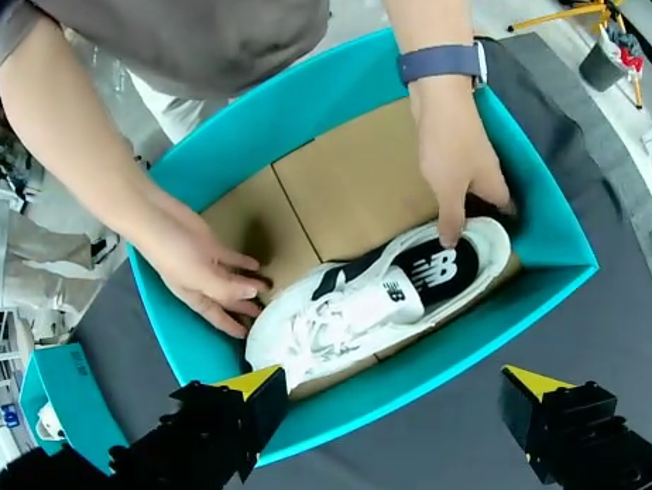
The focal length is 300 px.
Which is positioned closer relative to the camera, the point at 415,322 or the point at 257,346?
the point at 415,322

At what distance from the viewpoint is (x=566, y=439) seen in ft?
0.143

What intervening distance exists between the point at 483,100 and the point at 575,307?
29.4 centimetres

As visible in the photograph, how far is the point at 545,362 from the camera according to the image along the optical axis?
0.283 metres

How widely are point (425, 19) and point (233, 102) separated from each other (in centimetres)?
18.3

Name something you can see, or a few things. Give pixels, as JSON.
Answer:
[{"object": "teal shoebox", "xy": [541, 269]}]

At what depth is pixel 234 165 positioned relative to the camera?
13.48 inches

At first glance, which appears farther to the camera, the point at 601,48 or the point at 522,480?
the point at 601,48

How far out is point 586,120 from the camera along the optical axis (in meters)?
0.308

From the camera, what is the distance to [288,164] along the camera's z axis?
375 millimetres

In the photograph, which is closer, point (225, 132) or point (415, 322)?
point (415, 322)

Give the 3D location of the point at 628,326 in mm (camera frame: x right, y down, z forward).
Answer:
(443, 120, 254)

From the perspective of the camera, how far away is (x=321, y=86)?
0.926 ft

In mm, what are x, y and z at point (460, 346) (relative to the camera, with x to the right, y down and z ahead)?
(109, 85, 217)

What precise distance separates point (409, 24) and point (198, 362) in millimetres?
356

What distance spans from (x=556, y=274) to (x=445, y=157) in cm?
15.8

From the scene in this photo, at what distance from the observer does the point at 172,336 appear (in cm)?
25.0

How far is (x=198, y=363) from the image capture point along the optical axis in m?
0.260
